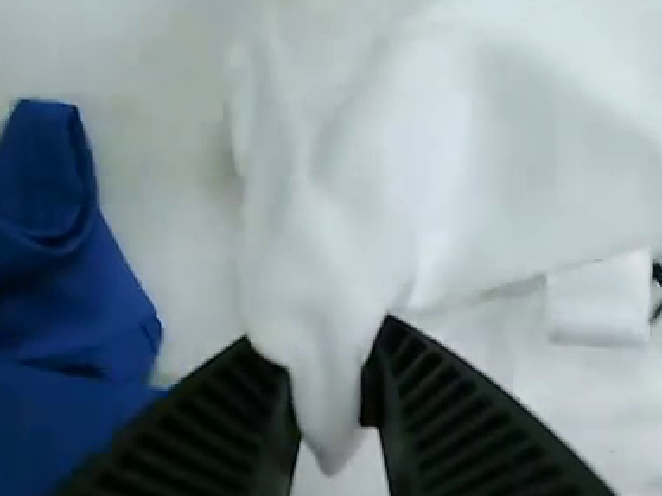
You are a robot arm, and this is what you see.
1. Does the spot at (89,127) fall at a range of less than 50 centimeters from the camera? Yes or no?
Yes.
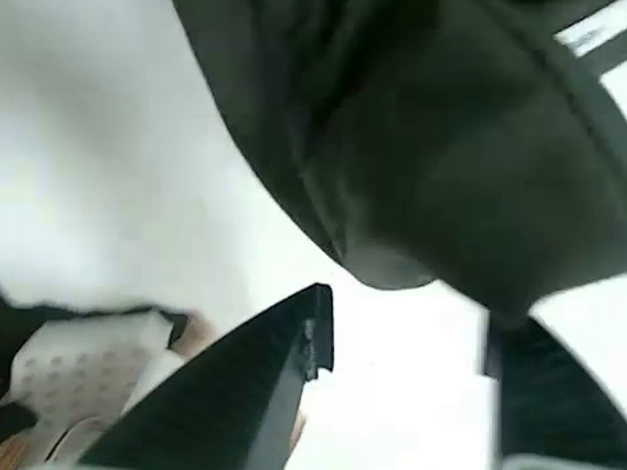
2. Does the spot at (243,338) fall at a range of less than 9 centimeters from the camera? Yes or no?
No.
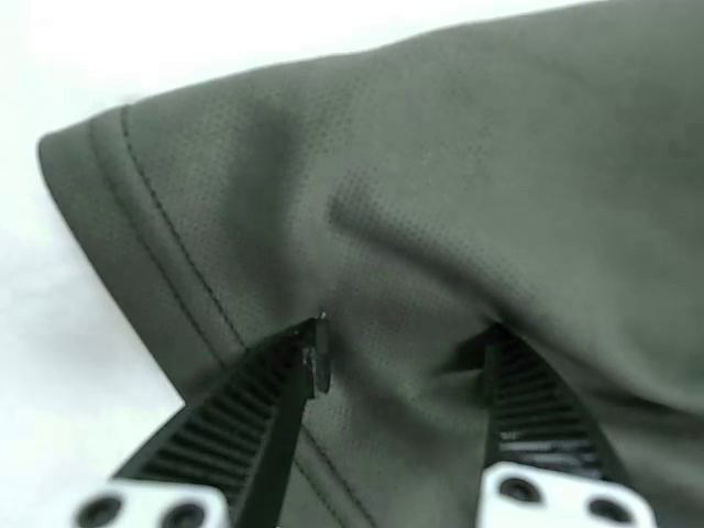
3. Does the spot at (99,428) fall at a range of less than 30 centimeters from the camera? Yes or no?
Yes.
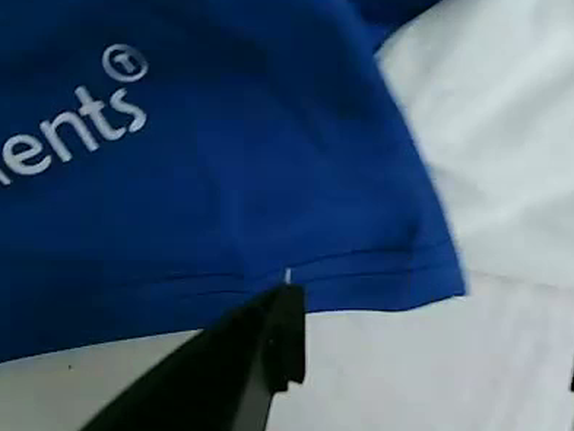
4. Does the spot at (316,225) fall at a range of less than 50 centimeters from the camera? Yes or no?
Yes.
